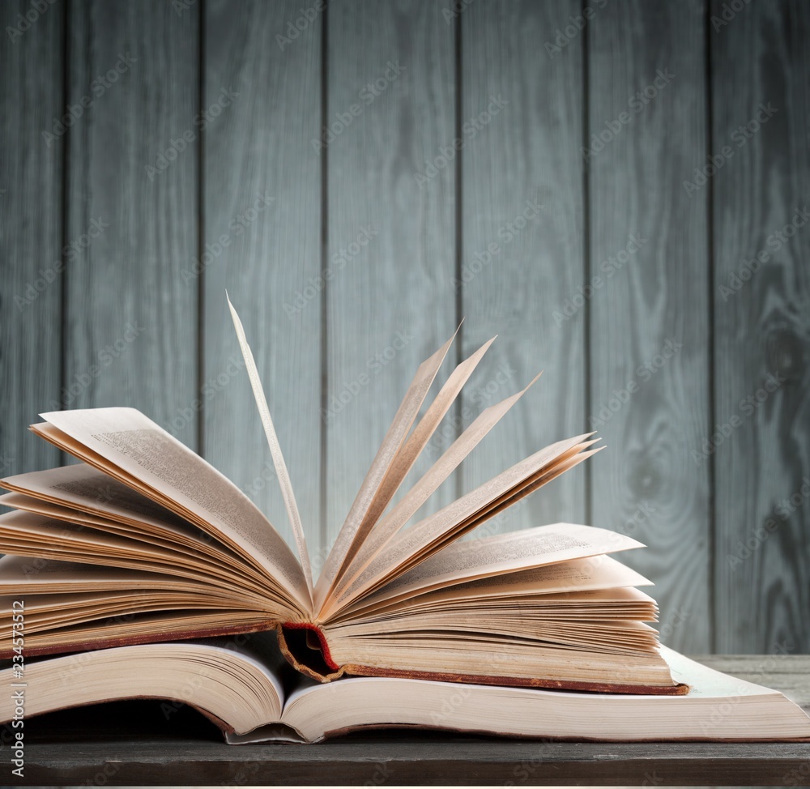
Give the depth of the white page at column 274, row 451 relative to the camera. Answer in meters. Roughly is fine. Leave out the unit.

0.43

